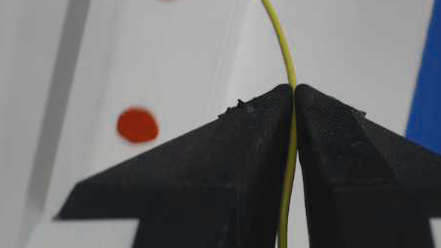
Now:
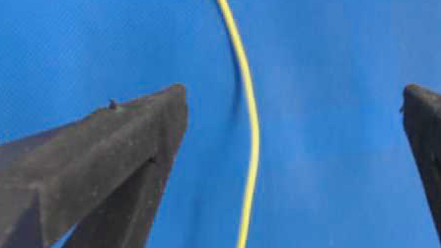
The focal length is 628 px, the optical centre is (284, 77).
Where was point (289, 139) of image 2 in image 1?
out of view
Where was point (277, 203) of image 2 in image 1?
out of view
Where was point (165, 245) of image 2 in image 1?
out of view
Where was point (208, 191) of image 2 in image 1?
out of view
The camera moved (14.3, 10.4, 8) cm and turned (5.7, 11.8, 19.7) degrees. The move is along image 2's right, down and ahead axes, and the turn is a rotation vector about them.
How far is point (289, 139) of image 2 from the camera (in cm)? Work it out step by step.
In image 1: out of view, so can't triangulate
Depth by eye ≈ 23.6 cm
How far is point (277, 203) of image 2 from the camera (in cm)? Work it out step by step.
In image 1: out of view, so can't triangulate
Depth by eye ≈ 23.2 cm
